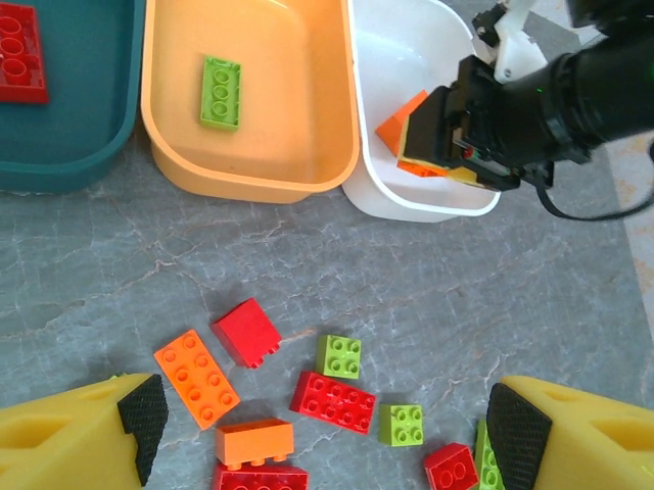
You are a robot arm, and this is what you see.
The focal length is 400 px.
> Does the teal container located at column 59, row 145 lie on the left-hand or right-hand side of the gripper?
left
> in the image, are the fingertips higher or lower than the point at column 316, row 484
higher
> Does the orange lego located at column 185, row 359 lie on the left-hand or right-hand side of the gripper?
left
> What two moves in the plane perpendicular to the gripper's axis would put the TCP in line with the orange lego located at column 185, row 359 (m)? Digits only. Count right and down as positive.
-0.099, 0.122
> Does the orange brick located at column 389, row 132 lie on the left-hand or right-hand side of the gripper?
right
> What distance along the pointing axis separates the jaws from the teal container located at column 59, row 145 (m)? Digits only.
0.216
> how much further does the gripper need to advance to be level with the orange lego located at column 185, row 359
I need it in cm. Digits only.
14.7
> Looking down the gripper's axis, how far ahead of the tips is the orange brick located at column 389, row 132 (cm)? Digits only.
35.7
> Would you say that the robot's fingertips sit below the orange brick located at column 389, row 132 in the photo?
yes
